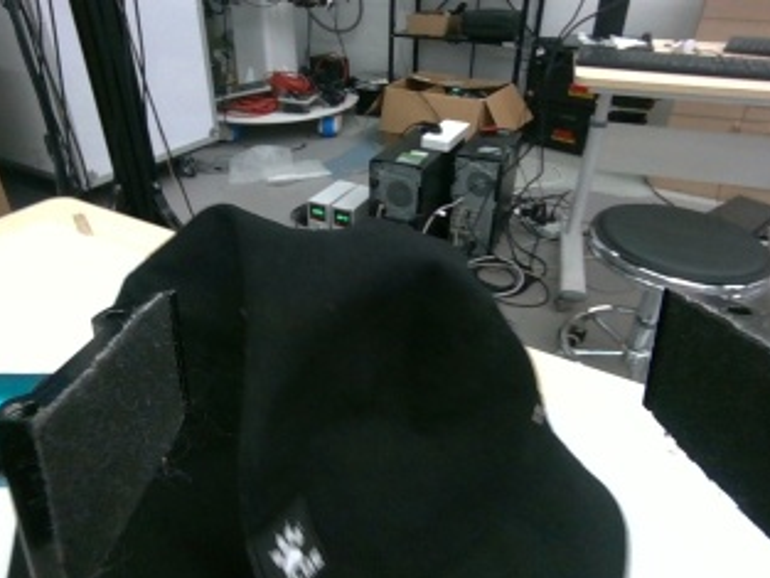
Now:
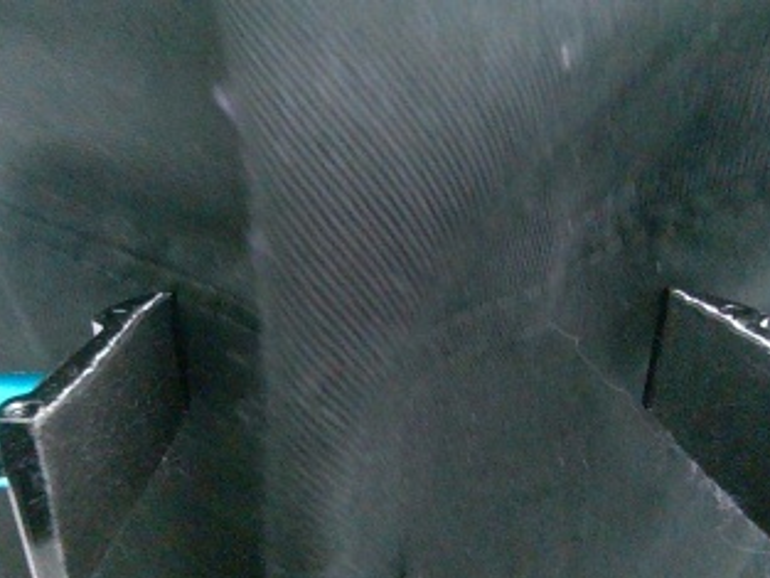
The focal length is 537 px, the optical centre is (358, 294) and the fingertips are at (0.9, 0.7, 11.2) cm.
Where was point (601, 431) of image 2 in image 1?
[414, 472]
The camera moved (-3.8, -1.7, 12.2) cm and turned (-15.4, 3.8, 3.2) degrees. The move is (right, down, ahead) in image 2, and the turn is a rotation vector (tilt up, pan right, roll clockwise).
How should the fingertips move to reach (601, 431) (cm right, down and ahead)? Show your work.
Match in image 1: (414, 472)
Lens distortion: small
Without the rotation = (414, 472) rotated by (15.4, -3.8, -3.2) degrees = (382, 319)
Shift in x = 382 - 601 = -219 px
Pixels from centre = 382 - 358 = 24 px
Depth = (focal length * move right - pixels from centre * move ahead) / shift = (537 * (-3.8) - 24 * 12.2) / (-219) = (-2040.6 - 292.8) / (-219) = -2333.4 / (-219) = 10.7 cm
Right of the camera = (x - centre x) * depth / focal length = (601 - 358) * 10.7 / 537 = 4.8 cm
Down from the camera = (y - centre y) * depth / focal length = (431 - 294) * 10.7 / 537 = 2.7 cm
From the fingertips = (right, down, depth) - fingertips = (4.8, 2.7, 10.7) - (0.9, 0.7, 11.2) = (3.9, 2.0, -0.5) cm
Is that point where the fingertips would close? maybe
